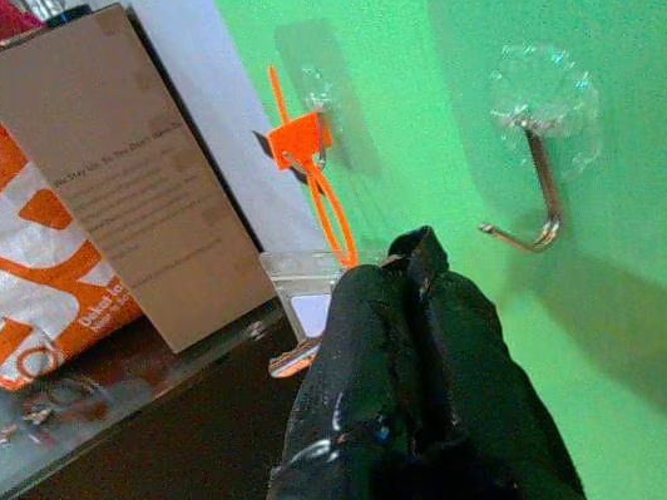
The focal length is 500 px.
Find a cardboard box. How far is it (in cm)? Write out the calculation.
Location: (79, 93)
Edge pixels: (40, 34), (208, 334)
Apparent size = √((208 - 40)² + (334 - 34)²) = 344 px
Real size ≈ 38.1 cm
Distance = focal length · real size / apparent size = 500 · 38.1 / 344 = 55.4 cm
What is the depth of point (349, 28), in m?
0.14
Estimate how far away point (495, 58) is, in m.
0.10
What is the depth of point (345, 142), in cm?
18.4
